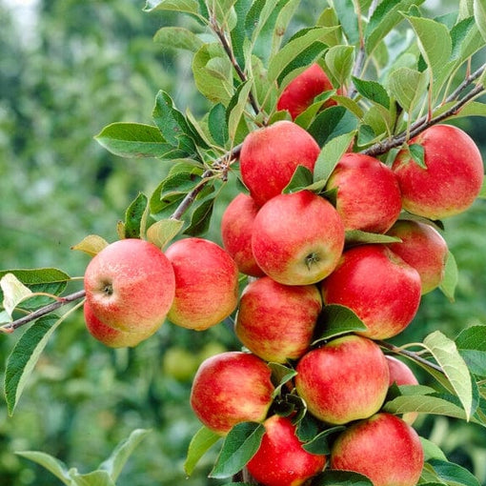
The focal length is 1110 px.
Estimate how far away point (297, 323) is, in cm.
85.7
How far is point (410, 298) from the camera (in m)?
0.873
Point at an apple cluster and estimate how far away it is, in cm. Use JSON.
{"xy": [291, 313], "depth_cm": 85.6}
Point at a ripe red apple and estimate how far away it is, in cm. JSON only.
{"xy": [374, 289], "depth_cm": 85.4}
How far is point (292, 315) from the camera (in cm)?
85.6
